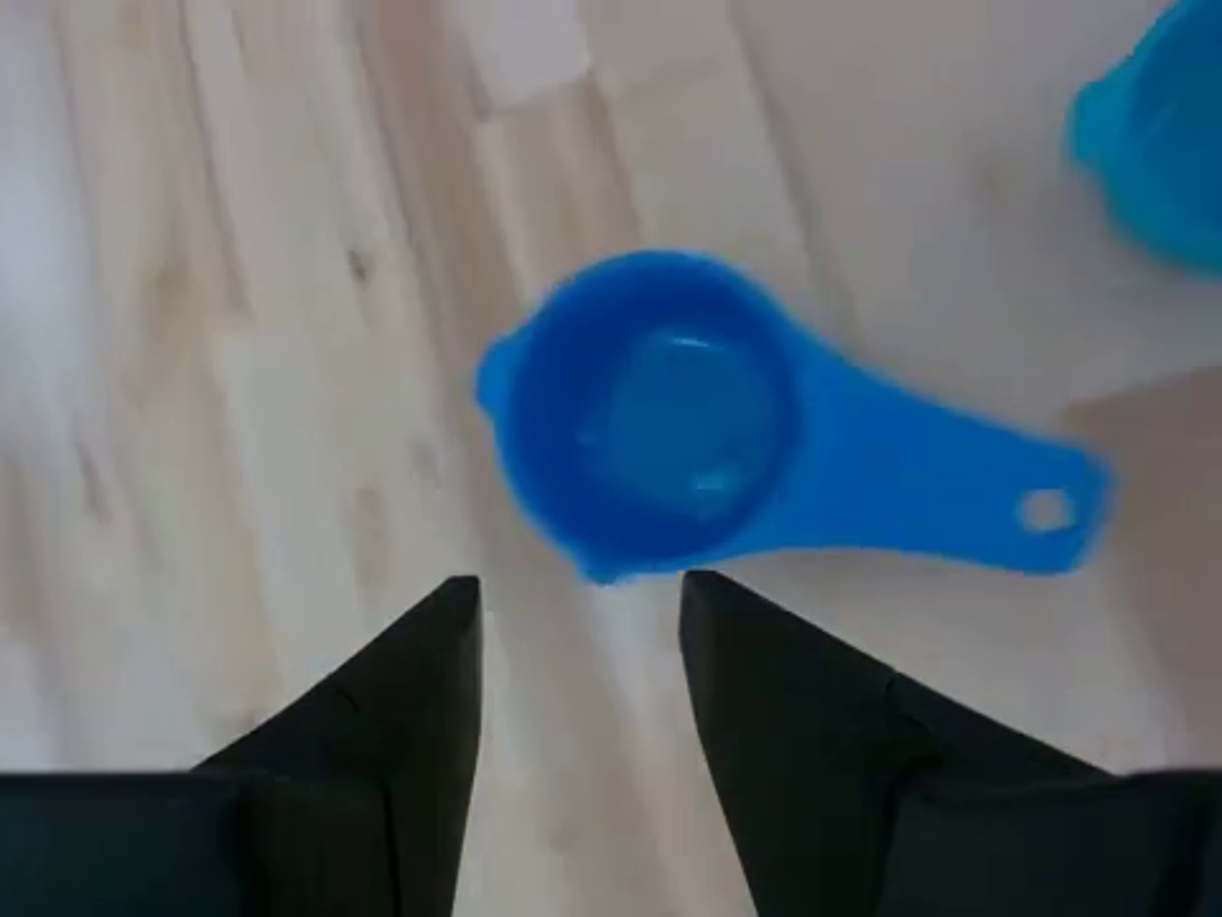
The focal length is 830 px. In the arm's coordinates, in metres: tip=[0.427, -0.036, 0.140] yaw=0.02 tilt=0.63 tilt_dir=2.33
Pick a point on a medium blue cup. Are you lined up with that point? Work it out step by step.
Medium blue cup: at (660, 457)
Going straight down, the gripper lands at: (759, 576)
Error right in the picture ≈ -0.025 m
Error up in the picture ≈ 0.036 m
Picture right, in the arm's axes = (cos(yaw), sin(yaw)) = (cos(0.02), sin(0.02)) = (1.000, 0.020)
Picture up, in the arm's axes = (-sin(yaw), cos(yaw)) = (-0.020, 1.000)
Move = error right * picture right + error up * picture up = -0.025 * (1.000, 0.020) + 0.036 * (-0.020, 1.000) = (-0.026, 0.035) m
Target = tip + move = (0.427, -0.036) + (-0.026, 0.035) = (0.401, -0.001) m
Length of the move = sqrt((-0.026)^2 + 0.035^2) = 0.044 m
Lined up (within 0.02 m)? 0.044 >= 0.02, so no
